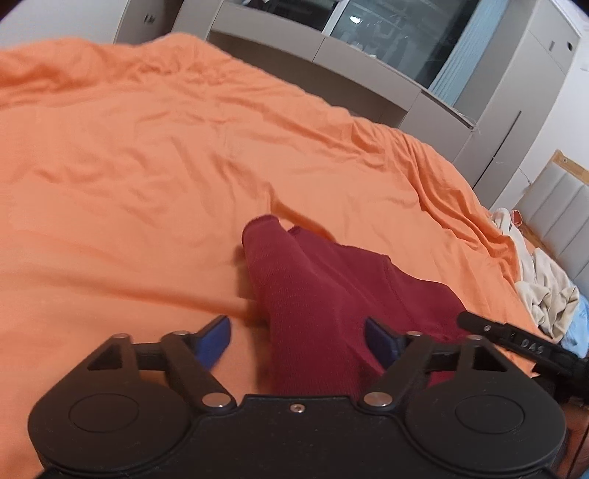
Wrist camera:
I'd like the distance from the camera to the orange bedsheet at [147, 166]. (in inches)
Roughly 12.6 inches from the viewpoint.
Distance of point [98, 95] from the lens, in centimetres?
About 40.7 centimetres.
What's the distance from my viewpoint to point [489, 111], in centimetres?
The camera is 136.7 centimetres from point [489, 111].
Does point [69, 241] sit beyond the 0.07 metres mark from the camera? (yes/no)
yes
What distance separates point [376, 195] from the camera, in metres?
Point [376, 195] sits about 0.605 metres away.
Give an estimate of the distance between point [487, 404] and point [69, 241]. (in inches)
I'd say 9.9 inches.
